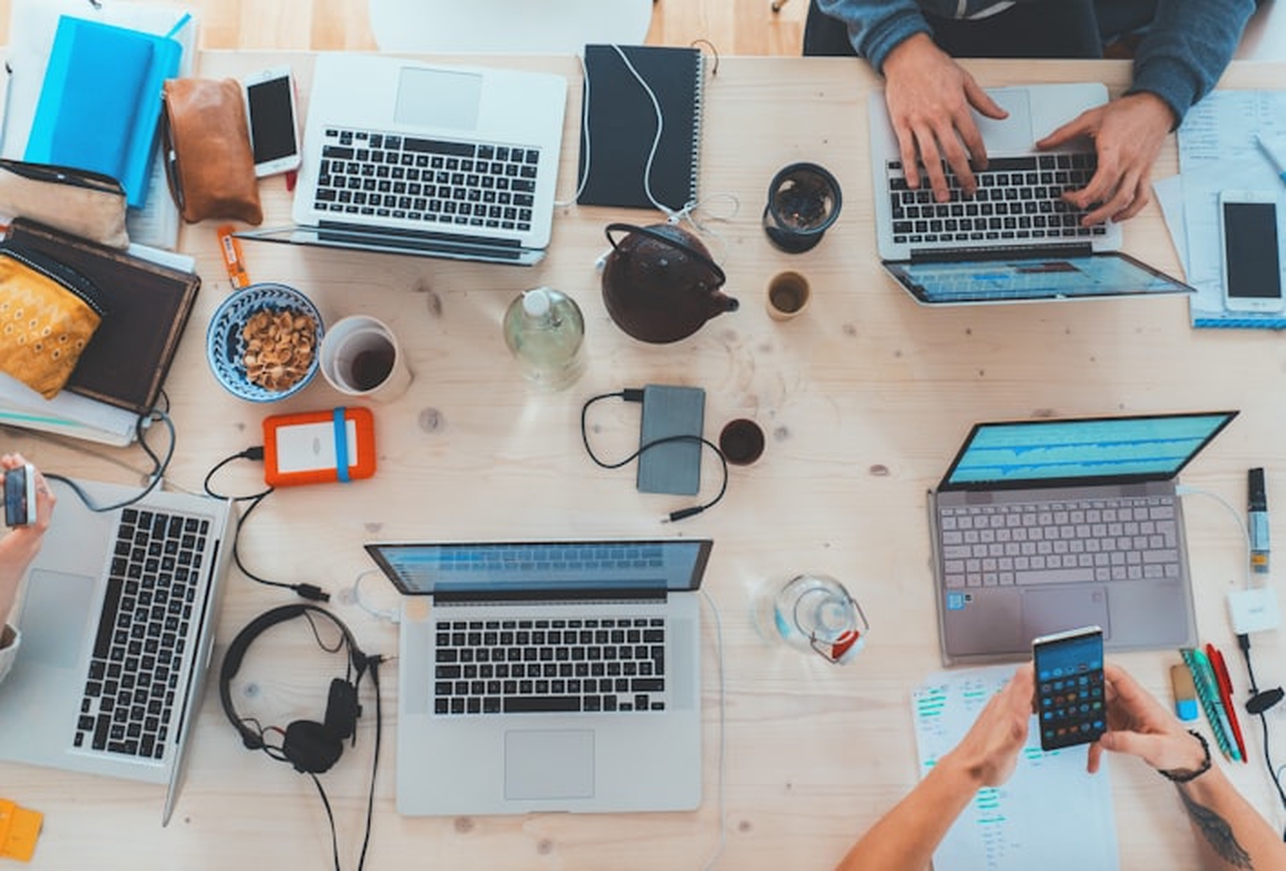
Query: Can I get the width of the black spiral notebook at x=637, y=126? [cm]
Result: 14.7
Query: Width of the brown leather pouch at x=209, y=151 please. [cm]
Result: 10.5
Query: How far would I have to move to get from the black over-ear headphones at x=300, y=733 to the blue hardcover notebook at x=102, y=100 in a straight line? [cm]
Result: 80.0
